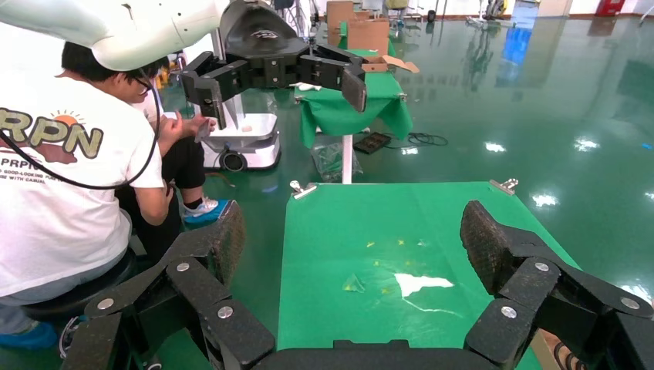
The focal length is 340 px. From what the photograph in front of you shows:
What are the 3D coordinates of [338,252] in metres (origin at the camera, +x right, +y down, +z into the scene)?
(0.020, 0.134, 0.709)

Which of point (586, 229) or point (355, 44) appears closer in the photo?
point (586, 229)

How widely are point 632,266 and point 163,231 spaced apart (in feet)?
6.829

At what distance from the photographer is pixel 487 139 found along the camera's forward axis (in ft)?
8.550

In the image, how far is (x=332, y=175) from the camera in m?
2.323

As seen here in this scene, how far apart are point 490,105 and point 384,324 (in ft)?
10.223

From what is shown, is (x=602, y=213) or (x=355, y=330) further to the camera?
(x=602, y=213)

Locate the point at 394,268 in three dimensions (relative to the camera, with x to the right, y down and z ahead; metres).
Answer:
(0.129, 0.159, 0.667)

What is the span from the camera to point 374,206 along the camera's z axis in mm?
839

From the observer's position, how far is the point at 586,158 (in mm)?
2332

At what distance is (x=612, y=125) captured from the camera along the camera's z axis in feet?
9.032

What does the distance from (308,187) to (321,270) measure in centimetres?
29.6

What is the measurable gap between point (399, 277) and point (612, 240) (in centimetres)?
165.9

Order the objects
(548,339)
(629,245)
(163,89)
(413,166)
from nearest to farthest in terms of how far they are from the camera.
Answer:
(548,339) → (629,245) → (413,166) → (163,89)

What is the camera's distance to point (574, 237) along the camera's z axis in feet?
5.617

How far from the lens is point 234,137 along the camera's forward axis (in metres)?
2.241

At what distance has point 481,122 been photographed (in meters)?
2.863
